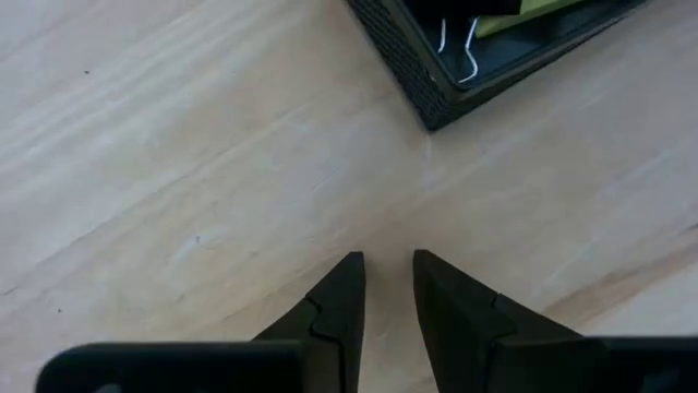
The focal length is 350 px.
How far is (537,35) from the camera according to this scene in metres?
0.105

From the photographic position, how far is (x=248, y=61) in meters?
0.114

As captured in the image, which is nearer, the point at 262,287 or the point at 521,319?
the point at 521,319

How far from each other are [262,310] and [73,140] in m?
0.085

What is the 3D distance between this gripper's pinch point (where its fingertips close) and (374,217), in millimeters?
14

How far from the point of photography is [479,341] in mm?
62

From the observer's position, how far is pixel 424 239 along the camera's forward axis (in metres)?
0.110

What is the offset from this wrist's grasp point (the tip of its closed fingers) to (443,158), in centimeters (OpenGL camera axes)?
(1.8, 3.2, -0.1)

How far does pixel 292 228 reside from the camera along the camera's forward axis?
0.112 metres

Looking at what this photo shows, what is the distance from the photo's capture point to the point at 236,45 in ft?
0.375

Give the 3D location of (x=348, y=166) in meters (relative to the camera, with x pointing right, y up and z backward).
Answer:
(-0.001, 0.011, -0.111)

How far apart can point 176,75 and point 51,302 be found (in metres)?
0.085

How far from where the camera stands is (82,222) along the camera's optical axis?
4.53 inches

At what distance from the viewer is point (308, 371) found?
0.037 m

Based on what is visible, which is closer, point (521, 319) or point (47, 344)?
point (521, 319)

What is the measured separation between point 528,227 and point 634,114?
4.8 cm

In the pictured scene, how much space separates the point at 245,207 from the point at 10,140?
8.4 centimetres

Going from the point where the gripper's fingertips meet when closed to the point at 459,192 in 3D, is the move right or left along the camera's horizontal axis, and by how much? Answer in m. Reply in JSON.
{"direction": "right", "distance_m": 0.023}

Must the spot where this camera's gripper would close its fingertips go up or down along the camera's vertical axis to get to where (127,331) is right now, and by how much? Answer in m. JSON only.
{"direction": "down", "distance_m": 0.023}

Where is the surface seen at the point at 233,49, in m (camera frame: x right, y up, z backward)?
(-0.038, 0.049, -0.114)

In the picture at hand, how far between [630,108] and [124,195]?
16.3 cm

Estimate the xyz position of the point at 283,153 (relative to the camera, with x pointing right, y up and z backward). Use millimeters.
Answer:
(-22, 15, -113)

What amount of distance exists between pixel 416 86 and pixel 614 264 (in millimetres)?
81

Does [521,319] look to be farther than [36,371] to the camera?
No

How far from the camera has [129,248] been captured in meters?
0.114
